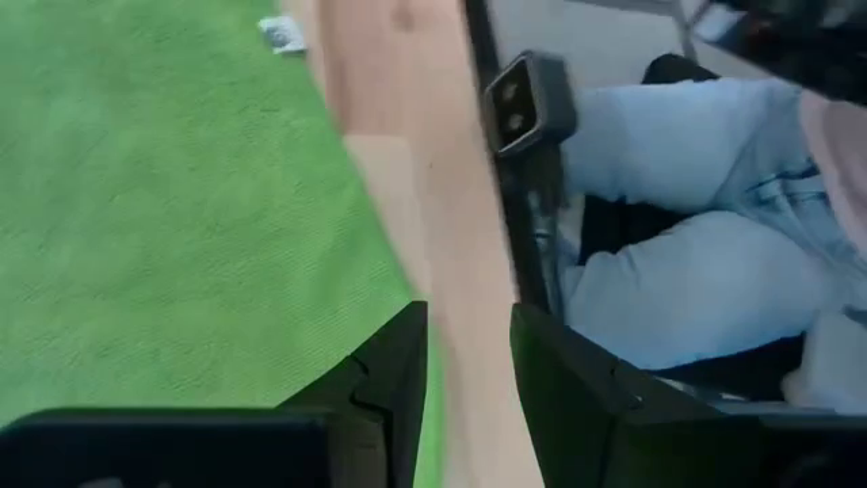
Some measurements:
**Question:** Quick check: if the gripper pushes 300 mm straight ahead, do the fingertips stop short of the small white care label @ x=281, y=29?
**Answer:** no

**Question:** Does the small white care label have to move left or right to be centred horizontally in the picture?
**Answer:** right

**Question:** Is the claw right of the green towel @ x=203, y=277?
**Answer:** yes

